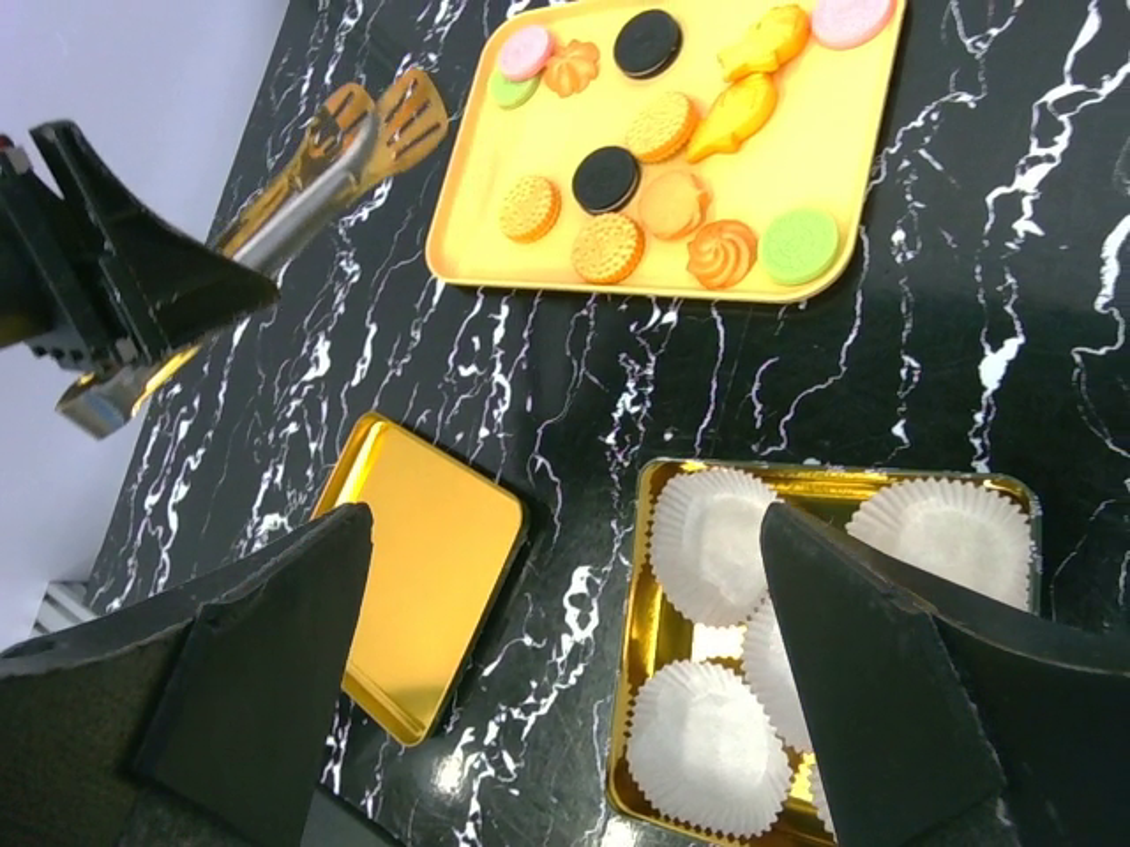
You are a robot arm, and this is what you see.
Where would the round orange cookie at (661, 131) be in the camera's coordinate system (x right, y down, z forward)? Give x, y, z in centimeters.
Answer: (5.6, -18.7, 43.1)
